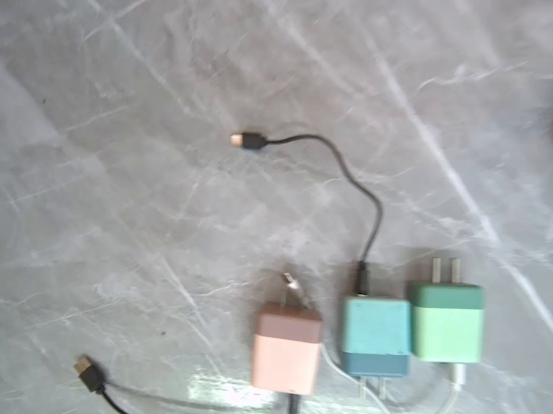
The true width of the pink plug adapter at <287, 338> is 4.0 cm.
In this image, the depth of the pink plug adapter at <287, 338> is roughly 19.8 cm.
